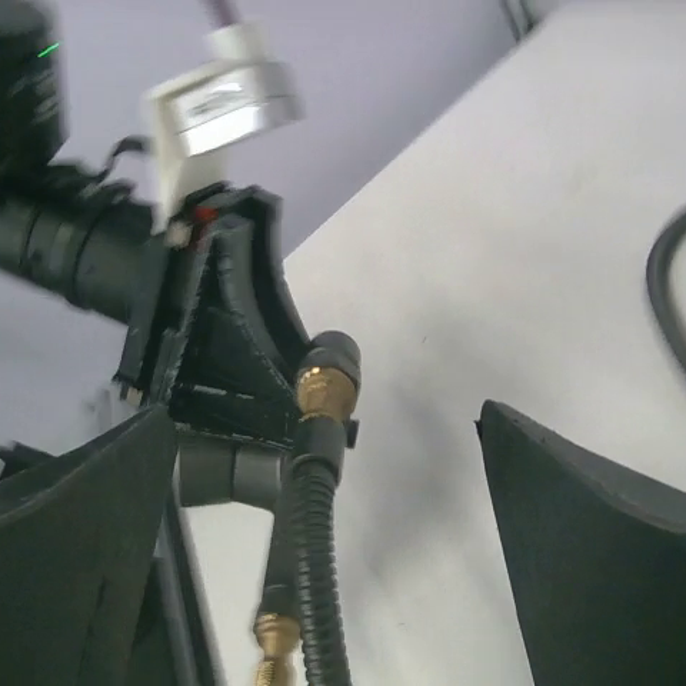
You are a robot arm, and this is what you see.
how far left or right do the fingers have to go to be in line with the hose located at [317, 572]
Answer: Left: 4 mm.
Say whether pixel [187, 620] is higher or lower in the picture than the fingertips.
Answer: Lower.
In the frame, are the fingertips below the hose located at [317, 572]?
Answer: No.
